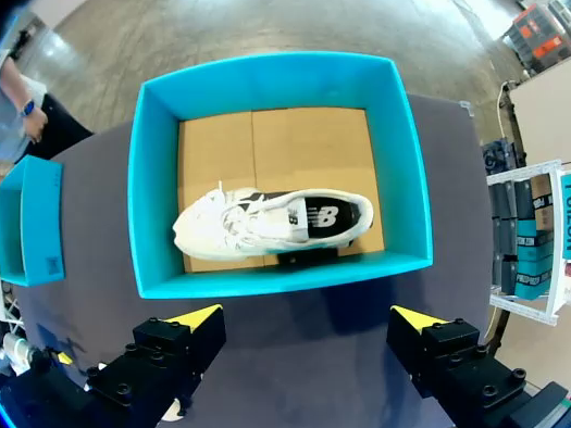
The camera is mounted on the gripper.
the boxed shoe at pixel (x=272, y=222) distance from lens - 0.283 metres
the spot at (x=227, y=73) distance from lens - 0.278 metres
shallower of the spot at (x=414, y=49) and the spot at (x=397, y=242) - The spot at (x=397, y=242)
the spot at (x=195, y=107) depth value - 0.348 metres
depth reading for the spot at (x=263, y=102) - 0.367 metres
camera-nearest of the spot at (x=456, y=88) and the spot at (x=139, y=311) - The spot at (x=139, y=311)
